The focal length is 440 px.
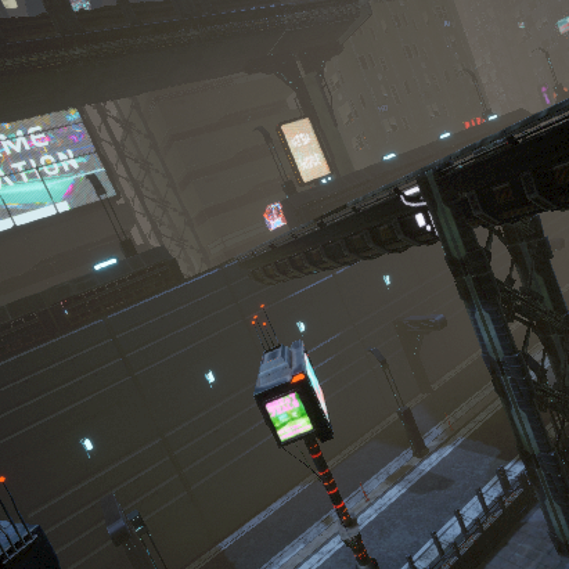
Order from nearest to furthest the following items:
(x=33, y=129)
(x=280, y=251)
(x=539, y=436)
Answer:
(x=539, y=436) → (x=280, y=251) → (x=33, y=129)

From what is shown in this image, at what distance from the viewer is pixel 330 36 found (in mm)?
30690

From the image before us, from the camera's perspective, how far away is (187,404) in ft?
68.2

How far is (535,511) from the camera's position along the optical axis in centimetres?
1488

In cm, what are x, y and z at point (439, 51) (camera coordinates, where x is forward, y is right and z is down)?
(4645, 1579, -2355)

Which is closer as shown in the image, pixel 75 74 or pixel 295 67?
pixel 75 74

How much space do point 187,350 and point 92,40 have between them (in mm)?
15211

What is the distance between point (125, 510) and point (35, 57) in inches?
801

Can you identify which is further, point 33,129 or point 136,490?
point 33,129

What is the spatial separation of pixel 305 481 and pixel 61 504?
11483 millimetres

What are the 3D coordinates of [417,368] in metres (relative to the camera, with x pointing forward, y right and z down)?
(26.72, 8.07, 5.20)

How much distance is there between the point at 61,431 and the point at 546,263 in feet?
61.9

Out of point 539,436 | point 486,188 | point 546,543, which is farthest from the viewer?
point 546,543

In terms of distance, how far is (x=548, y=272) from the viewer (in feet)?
41.9

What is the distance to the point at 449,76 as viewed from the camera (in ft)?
153

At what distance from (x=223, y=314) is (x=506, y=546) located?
14678 millimetres

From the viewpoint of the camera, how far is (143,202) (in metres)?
32.0

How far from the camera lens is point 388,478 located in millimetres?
20044

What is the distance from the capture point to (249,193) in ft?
121

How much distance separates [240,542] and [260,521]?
4.56ft

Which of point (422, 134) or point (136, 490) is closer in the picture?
point (136, 490)

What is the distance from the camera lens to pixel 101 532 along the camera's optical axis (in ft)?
60.1

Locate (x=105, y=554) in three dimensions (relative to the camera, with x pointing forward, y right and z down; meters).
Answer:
(18.28, -7.61, 11.53)
